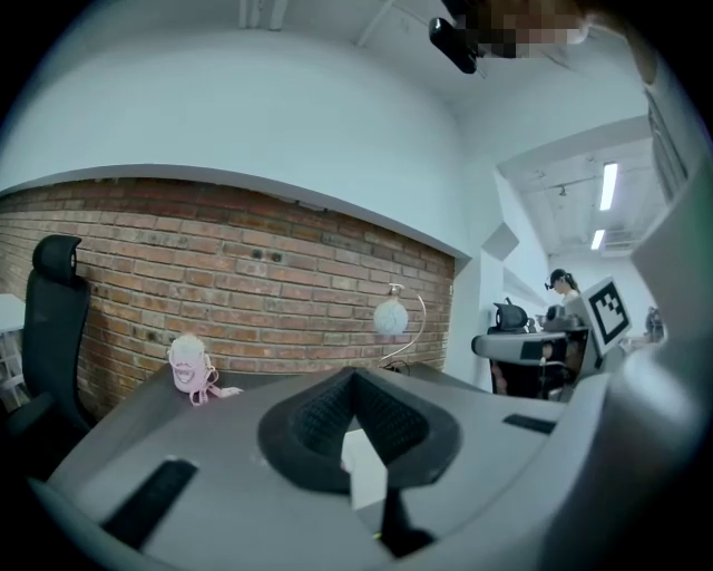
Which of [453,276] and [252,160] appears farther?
[453,276]

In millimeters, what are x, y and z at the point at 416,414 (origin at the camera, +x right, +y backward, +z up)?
(21, -50, -46)

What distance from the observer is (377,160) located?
0.62 meters

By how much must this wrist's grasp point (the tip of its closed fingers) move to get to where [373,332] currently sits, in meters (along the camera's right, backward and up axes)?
(0.074, -0.648, -0.169)

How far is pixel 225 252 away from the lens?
1.640 feet

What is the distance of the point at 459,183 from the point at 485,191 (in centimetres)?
17.9

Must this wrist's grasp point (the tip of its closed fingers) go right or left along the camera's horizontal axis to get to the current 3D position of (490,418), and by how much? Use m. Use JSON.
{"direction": "right", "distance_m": 0.046}

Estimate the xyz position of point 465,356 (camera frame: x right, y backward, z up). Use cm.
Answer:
(67.4, -88.8, -44.3)

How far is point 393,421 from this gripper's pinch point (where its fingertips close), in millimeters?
51

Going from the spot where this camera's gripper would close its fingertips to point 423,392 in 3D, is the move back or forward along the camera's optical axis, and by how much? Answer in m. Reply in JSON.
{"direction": "back", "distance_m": 0.047}

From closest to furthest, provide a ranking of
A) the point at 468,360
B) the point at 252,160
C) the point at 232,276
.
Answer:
the point at 252,160, the point at 232,276, the point at 468,360

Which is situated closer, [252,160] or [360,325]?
[252,160]

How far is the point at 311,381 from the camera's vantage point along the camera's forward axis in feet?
0.26

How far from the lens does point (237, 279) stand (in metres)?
0.52

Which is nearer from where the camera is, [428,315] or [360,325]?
[360,325]

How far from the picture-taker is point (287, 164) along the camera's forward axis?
0.47 m

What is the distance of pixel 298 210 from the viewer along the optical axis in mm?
616

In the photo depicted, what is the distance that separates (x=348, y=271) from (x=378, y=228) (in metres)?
0.27

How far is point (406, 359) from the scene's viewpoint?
84.6cm

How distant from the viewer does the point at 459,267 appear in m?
1.02

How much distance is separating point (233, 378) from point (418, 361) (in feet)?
2.95

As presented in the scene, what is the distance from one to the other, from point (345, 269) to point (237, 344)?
0.51 m

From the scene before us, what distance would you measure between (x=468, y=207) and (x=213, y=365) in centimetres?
157.9

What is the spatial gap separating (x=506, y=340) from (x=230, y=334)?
0.71m

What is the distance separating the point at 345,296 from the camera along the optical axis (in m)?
0.70

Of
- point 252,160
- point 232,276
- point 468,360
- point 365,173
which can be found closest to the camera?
point 252,160

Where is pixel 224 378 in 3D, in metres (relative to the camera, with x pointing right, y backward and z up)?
(-0.443, -0.437, -0.317)
